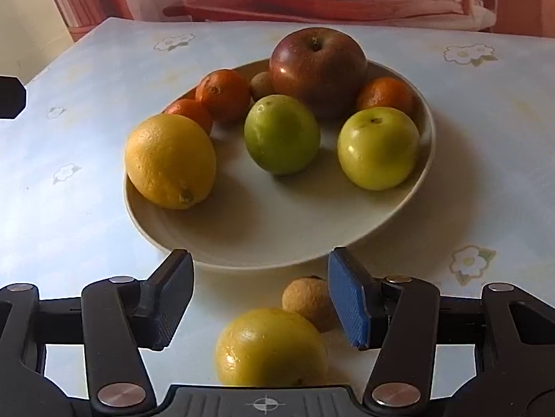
Q1. Calling sorted(objects, key=lambda o: o.y) on pixel coordinates with y pointing down, which is last, the red apple at (318, 65) or the green apple at (380, 139)?
A1. The green apple

Q2. Scrolling through this picture from its lower end, which of the red apple at (318, 65) or the green apple at (380, 139) do you come across first?
A2. The green apple

Q3. In a 1x2 grid whose cells are indexed by decreasing x, which cell contains the green apple at (380, 139), column 1 or column 0?
A3. Column 0

